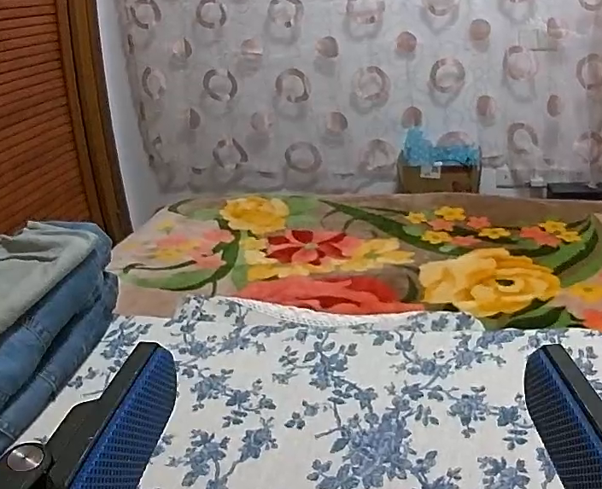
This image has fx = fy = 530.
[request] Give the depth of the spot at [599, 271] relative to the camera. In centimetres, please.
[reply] 105 centimetres, roughly.
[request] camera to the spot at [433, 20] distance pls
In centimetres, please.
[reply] I'd estimate 190 centimetres.
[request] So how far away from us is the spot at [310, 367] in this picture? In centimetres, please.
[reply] It's 47 centimetres away.
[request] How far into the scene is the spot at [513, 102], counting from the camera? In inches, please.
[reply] About 76 inches.
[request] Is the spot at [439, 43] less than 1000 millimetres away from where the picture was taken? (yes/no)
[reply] no
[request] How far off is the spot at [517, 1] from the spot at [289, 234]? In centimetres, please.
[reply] roughly 130 centimetres
